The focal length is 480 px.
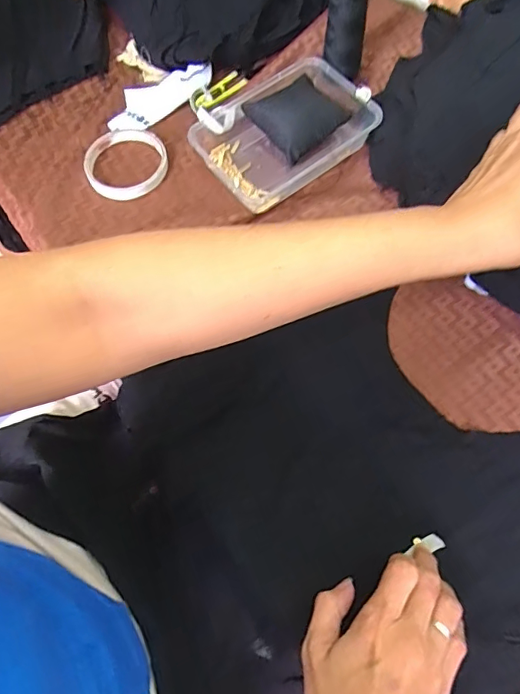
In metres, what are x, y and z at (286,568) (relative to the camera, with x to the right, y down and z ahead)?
(0.024, 0.202, 0.439)

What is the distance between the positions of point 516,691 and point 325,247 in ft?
1.150

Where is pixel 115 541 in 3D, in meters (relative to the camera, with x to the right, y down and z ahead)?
(-0.140, 0.188, 0.466)

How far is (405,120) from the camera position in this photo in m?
0.458

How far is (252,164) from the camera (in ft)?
1.673

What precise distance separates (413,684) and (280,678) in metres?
0.170

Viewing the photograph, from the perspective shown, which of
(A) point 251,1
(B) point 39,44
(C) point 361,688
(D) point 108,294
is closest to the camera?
(D) point 108,294

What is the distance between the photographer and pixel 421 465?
0.417 metres

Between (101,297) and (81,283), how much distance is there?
0.47 inches

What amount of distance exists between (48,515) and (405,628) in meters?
0.337

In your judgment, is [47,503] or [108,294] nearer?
[108,294]

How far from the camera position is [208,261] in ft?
0.879

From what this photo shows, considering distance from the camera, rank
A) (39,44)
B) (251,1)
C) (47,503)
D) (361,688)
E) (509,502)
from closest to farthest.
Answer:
(361,688) < (509,502) < (47,503) < (251,1) < (39,44)

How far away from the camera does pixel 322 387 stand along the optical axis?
439mm

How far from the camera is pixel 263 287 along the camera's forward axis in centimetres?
27.3

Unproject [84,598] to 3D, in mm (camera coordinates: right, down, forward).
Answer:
(-151, 217, 414)

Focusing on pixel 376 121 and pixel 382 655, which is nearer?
pixel 382 655

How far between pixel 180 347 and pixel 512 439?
1.017 ft

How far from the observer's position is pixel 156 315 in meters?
0.269

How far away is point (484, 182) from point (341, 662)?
316mm

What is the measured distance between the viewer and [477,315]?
0.463m

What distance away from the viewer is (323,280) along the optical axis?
0.276m

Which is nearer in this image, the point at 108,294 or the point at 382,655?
the point at 108,294
